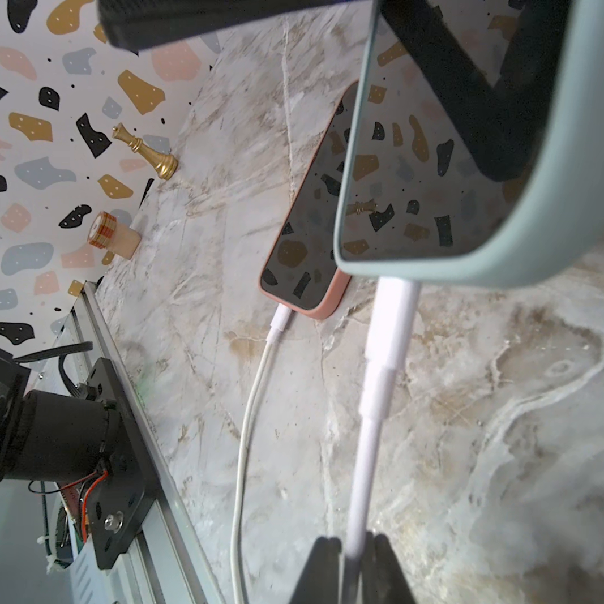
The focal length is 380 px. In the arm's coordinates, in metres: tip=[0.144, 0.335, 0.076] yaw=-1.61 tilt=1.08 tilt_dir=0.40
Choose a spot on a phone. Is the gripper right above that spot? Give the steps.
Phone: at (301, 277)
Going straight down, the gripper lands at: (458, 550)
Error right in the image ≈ -0.075 m
Error up in the image ≈ 0.133 m
Image right, in the arm's axes = (cos(yaw), sin(yaw)) = (cos(-1.61), sin(-1.61)) = (-0.039, -0.999)
Image up, in the arm's axes = (-sin(yaw), cos(yaw)) = (0.999, -0.039)
Move = error right * image right + error up * image up = -0.075 * (-0.039, -0.999) + 0.133 * (0.999, -0.039) = (0.136, 0.070) m
Target = tip + move = (0.144, 0.335) + (0.136, 0.070) = (0.280, 0.405) m
Distance to move = sqrt(0.136^2 + 0.070^2) = 0.153 m
Lined up (within 0.02 m)? 0.153 >= 0.02, so no
